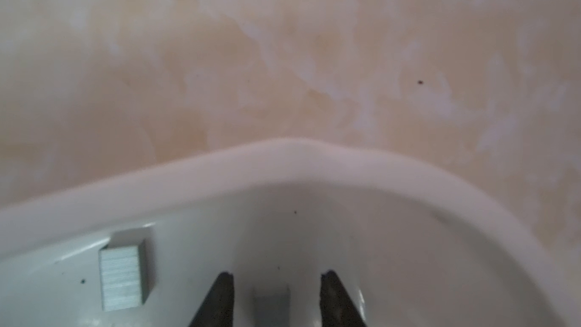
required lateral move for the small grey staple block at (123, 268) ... Left
